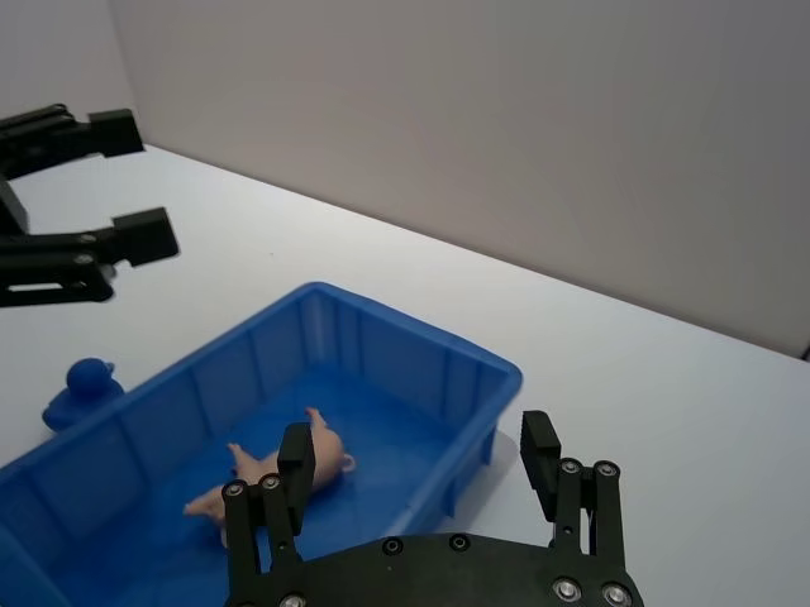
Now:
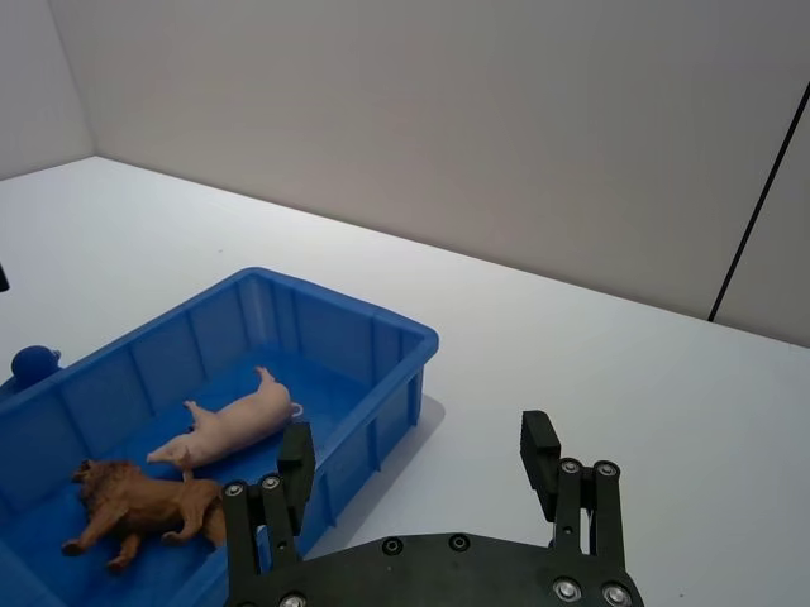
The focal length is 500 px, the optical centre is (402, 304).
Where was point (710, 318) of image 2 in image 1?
[804, 356]
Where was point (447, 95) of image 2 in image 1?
[524, 99]
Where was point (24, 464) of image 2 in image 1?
[81, 493]
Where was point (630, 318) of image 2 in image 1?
[715, 351]
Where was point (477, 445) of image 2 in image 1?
hidden
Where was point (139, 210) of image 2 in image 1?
[189, 204]
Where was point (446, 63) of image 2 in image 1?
[526, 65]
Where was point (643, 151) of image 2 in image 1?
[747, 171]
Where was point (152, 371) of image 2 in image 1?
[211, 393]
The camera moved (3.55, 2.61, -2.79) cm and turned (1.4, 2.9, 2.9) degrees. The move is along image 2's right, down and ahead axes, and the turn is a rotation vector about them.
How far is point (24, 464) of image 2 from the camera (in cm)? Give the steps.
In image 1: (81, 493)
Lens distortion: small
Corrected for the turn = (81, 493) rotated by (-1.4, -2.9, -2.9) degrees = (51, 531)
Shift in y = 531 − 464 = 67 px
Pixels from centre = 531 − 304 = 227 px
Depth = (focal length × move down − pixels from centre × move ahead) / shift = (500 × 2.61 − 227 × (-2.79)) / 67 = (1305 − (-633.33)) / 67 = 1938.33 / 67 = 28.9 cm
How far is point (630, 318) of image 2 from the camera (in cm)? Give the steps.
In image 1: (715, 351)
Lens distortion: small
Corrected for the turn = (715, 351) rotated by (-1.4, -2.9, -2.9) degrees = (684, 347)
Shift in x = 684 − 630 = 54 px
Pixels from centre = 684 − 402 = 282 px
Depth = (focal length × move right − pixels from centre × move ahead) / shift = (500 × 3.55 − 282 × (-2.79)) / 54 = (1775 − (-786.78)) / 54 = 2561.78 / 54 = 47.4 cm
